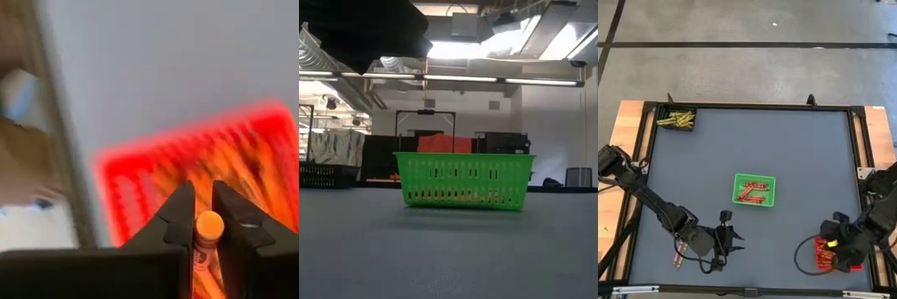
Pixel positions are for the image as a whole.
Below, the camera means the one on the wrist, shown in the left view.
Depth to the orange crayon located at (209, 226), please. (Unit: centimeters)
7.5 centimeters

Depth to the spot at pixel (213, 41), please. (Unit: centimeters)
19.2 centimeters

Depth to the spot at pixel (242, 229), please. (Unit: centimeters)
6.7 centimeters

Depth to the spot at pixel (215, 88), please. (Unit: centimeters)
19.3 centimeters

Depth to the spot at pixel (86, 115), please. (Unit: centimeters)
24.1 centimeters

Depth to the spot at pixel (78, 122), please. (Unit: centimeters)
24.5 centimeters

